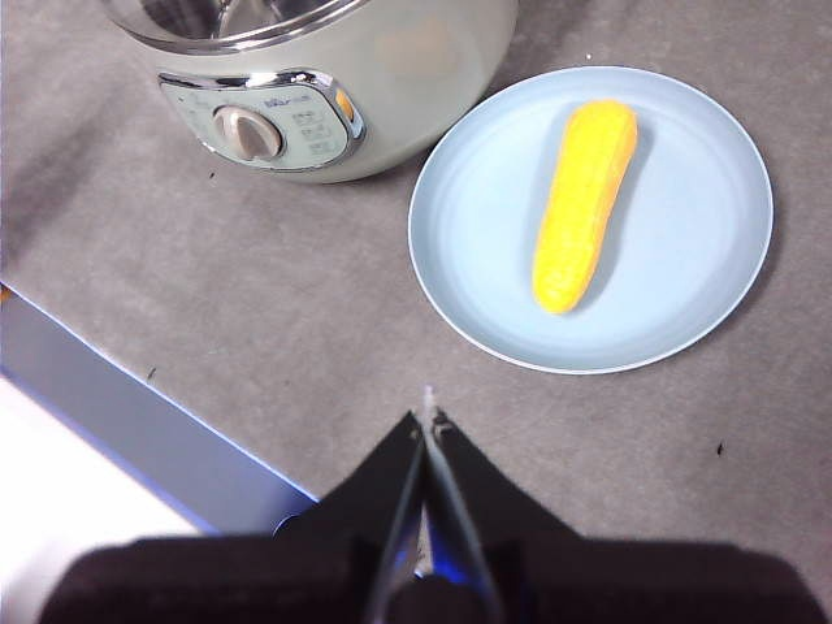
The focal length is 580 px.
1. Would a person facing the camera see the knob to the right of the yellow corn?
Yes.
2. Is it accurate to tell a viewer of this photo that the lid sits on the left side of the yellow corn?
Yes.
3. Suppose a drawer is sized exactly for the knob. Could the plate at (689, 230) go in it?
No.
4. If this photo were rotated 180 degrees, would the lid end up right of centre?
Yes.
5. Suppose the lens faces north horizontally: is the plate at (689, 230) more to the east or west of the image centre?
East.
